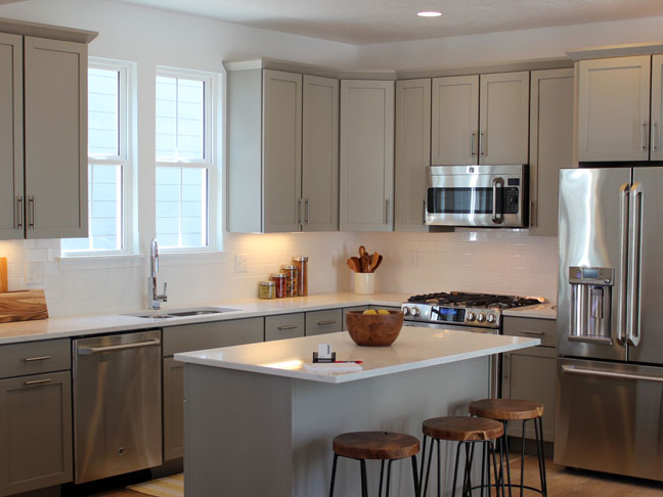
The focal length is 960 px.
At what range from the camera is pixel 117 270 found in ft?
19.0

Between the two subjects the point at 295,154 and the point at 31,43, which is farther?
the point at 295,154

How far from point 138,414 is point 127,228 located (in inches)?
49.6

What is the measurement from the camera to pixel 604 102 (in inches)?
216

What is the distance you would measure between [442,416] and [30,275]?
2.44 metres

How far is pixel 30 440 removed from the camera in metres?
4.69

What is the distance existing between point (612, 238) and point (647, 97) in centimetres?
82

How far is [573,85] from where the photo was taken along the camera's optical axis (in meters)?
5.90

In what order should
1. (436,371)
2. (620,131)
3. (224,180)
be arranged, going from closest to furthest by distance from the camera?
(436,371), (620,131), (224,180)

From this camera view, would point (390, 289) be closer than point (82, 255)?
No

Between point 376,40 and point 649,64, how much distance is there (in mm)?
2345

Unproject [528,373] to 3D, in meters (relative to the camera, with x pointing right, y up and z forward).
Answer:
(1.22, -0.77, 5.89)

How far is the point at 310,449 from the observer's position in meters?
3.82

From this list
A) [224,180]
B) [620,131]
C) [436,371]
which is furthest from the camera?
[224,180]

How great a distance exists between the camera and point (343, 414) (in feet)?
13.1

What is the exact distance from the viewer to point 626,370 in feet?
17.3

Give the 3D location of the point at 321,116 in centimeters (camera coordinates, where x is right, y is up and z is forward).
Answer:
(-7, 91, 663)

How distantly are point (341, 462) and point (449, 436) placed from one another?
0.47 metres

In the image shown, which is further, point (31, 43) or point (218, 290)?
point (218, 290)

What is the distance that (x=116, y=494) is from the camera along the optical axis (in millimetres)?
5097

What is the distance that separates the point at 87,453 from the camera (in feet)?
16.2

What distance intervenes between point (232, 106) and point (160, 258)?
3.77ft

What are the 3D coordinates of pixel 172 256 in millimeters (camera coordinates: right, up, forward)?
(-1000, -49, 6083)
